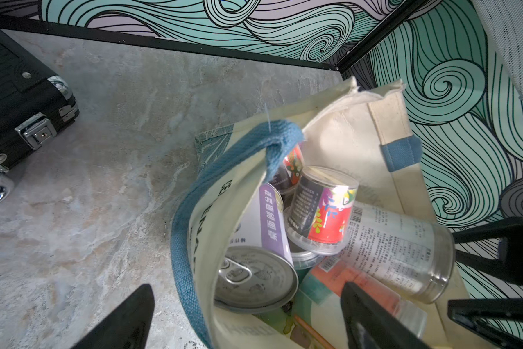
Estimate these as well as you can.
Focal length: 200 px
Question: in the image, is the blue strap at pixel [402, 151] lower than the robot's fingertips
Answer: no

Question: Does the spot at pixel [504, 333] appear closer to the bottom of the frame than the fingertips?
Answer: yes

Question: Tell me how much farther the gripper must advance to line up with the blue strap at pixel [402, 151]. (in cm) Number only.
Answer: 17.5

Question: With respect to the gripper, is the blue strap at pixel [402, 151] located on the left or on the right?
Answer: right

